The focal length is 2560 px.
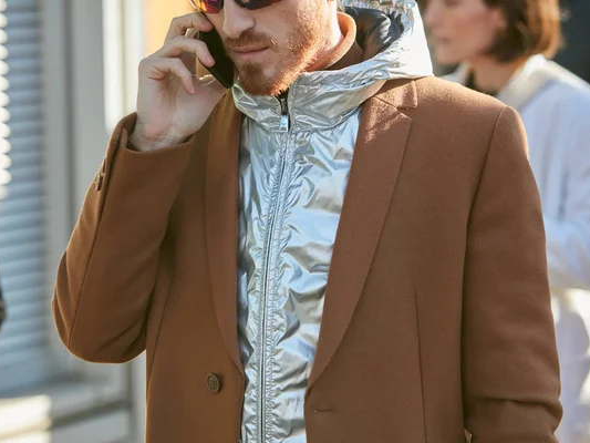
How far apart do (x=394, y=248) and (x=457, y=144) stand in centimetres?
27

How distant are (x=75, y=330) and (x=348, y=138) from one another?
75 centimetres

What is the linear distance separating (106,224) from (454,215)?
768 mm

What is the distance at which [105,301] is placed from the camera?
563 cm

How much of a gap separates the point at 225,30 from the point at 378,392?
0.86m

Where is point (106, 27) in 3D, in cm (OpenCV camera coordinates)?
(-75, -77, 1019)

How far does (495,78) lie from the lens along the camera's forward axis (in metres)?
9.20

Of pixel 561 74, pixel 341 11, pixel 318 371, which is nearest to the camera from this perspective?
pixel 318 371

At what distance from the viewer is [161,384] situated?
582 centimetres

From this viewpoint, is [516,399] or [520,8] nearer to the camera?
[516,399]

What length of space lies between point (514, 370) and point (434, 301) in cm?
22

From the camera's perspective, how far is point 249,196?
5.72 m

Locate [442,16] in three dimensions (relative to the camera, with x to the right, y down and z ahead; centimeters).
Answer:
(53, -75, 930)

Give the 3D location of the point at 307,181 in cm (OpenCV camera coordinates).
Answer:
(3, -9, 557)

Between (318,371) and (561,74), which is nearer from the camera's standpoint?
(318,371)

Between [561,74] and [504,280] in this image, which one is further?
[561,74]

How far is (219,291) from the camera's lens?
553 cm

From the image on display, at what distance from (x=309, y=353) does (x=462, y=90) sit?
27.9 inches

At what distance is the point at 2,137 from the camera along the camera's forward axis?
33.3ft

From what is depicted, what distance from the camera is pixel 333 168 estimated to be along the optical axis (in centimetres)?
557

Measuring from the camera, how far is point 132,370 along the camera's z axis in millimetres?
10484

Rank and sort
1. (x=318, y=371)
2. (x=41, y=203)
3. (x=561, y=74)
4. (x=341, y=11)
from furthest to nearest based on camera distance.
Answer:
(x=41, y=203)
(x=561, y=74)
(x=341, y=11)
(x=318, y=371)

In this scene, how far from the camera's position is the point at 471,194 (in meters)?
5.43
